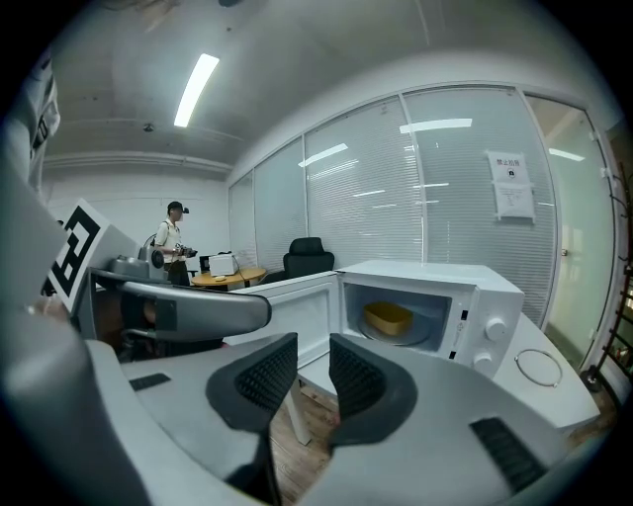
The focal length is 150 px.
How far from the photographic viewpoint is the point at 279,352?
0.083 m

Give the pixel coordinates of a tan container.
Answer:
(387, 318)

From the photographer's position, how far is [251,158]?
6.917 ft

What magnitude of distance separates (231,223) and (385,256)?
2.854 m

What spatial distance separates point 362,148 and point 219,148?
2.980m

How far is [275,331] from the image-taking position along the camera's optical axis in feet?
1.036

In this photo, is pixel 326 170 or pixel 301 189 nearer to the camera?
pixel 326 170

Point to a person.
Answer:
(172, 243)

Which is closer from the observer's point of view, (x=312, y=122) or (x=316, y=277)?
(x=316, y=277)

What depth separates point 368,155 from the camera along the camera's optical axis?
1.077 metres

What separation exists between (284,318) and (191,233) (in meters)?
3.076

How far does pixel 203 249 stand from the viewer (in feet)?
8.127

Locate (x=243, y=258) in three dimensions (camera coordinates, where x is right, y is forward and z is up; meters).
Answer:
(-1.303, 2.523, -0.015)

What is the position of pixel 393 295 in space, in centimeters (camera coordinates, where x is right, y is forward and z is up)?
(32.1, 57.5, -15.7)

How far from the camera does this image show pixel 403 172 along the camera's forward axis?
37.09 inches

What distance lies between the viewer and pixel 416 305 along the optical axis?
1.664 ft

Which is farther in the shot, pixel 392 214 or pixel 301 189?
pixel 301 189

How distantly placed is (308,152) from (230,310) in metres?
1.801

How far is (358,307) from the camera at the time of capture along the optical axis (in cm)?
52.8
